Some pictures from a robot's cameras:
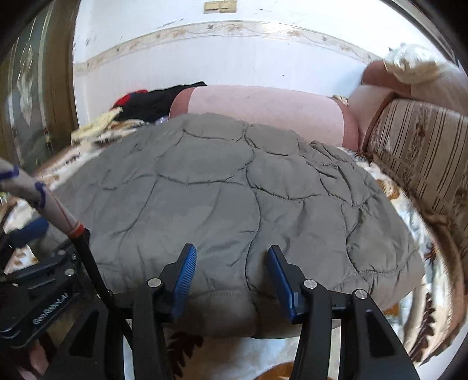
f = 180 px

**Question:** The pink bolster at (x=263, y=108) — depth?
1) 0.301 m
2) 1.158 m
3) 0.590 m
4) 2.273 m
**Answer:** 3)

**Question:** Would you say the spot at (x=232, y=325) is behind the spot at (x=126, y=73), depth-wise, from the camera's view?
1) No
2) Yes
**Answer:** 1)

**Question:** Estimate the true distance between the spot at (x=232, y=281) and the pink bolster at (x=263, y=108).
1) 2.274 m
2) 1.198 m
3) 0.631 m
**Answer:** 3)

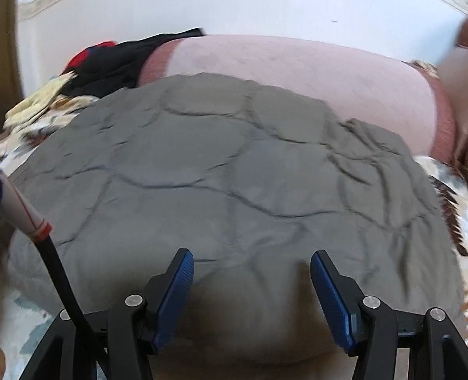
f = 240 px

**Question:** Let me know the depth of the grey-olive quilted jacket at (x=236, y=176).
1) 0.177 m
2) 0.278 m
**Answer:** 1)

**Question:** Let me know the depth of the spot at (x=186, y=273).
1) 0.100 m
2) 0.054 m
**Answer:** 1)

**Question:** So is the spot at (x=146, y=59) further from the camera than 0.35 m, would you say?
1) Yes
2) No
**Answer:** 1)

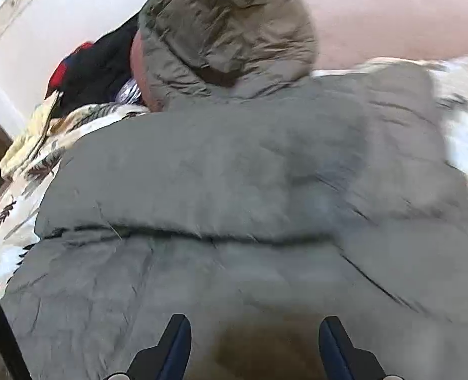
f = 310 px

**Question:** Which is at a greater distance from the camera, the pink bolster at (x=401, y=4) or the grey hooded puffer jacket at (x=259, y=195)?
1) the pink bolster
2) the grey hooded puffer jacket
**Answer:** 1)

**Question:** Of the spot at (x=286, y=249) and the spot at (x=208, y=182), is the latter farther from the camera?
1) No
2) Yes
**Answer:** 2)

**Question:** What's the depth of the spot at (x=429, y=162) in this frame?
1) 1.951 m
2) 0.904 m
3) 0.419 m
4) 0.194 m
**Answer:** 4)

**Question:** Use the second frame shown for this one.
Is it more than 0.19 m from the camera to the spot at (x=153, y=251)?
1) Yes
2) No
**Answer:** 2)

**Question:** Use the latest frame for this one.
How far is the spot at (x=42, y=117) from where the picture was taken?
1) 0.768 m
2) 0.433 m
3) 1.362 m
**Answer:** 1)

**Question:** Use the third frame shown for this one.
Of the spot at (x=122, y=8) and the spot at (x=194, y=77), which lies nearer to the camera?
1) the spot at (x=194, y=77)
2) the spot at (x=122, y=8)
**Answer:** 1)

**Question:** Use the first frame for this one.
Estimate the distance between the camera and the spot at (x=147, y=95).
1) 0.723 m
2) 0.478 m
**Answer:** 1)

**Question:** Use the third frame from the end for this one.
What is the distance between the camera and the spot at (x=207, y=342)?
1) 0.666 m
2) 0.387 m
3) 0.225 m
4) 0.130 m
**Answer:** 4)

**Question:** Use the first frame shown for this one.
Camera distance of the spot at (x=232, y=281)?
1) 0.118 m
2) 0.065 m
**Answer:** 1)

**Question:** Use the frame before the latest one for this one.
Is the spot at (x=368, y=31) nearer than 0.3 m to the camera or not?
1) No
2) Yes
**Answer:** 1)

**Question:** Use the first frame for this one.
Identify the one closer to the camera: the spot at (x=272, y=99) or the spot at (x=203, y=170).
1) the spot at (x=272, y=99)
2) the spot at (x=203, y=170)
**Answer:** 2)

